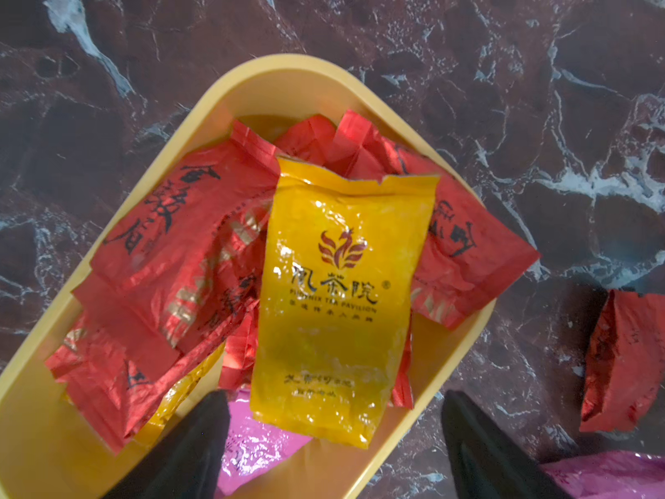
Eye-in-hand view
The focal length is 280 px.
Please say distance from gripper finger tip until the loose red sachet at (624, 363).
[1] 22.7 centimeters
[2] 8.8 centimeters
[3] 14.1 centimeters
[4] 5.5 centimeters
1
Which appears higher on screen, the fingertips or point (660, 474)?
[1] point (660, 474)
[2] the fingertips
2
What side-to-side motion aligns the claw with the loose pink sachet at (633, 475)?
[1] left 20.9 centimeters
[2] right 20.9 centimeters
2
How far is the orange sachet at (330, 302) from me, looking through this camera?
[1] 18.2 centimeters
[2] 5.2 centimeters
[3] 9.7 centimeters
3
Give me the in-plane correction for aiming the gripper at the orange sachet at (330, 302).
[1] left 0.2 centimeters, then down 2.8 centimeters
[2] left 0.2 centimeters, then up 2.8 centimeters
2
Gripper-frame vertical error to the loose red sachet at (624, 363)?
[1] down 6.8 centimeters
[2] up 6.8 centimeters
1
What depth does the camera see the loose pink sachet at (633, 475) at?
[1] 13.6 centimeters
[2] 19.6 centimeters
2
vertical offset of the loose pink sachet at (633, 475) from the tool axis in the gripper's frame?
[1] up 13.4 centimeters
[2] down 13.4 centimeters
2
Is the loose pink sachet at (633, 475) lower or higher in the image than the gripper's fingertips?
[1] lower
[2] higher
1
